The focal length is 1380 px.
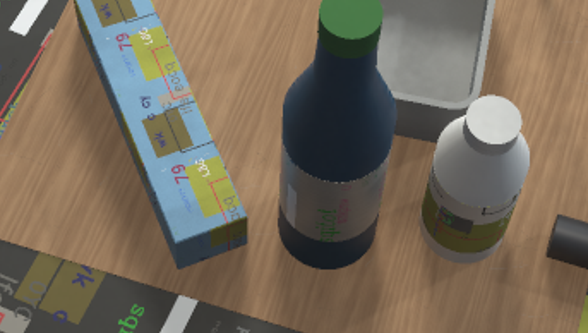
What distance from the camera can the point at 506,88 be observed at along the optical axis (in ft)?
2.94

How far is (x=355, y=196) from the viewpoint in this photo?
0.75 meters

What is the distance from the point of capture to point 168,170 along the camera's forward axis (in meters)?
0.82

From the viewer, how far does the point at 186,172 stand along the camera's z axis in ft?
2.68

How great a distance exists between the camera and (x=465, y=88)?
89.0cm

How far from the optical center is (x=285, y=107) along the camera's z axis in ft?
2.36

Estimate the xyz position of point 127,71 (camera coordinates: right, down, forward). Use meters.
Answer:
(-0.102, -0.058, 0.848)

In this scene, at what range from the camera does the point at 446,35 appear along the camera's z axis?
0.91 m

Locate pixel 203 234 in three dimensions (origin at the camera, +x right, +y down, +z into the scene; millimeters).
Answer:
(-52, 39, 800)

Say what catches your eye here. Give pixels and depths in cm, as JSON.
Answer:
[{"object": "bottle", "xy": [336, 138], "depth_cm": 69.9}, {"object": "tray", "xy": [429, 19], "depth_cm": 91.4}, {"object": "box", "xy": [160, 122], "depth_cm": 83.2}]

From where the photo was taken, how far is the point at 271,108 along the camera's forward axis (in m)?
0.88
